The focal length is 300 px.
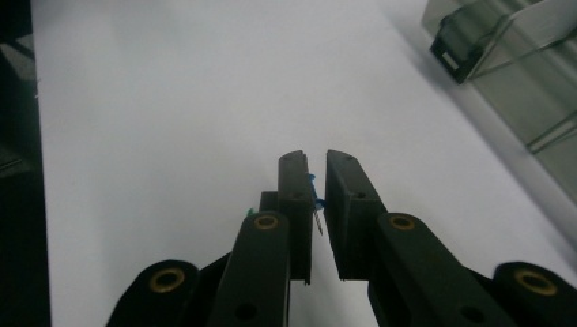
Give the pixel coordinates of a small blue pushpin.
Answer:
[313,185]

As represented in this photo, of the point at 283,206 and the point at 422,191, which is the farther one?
the point at 422,191

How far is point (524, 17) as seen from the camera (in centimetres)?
12.6

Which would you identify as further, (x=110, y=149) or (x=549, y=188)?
(x=110, y=149)

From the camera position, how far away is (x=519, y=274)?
55 mm

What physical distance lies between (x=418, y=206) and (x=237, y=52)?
0.454ft

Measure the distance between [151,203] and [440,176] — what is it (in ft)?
0.479

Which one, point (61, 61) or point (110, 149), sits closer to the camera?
point (110, 149)

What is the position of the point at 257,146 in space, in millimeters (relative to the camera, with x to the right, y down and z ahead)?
(-16, -9, 160)

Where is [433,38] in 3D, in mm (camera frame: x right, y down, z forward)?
(86, -74, 175)

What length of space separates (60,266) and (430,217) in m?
0.181

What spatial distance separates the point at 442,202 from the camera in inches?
5.46

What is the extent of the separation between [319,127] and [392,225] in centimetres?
9.8

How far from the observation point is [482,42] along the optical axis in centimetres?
13.4

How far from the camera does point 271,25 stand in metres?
0.193

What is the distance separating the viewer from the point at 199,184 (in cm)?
15.5

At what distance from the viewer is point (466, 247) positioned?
130mm

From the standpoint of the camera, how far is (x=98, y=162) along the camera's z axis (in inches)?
6.53
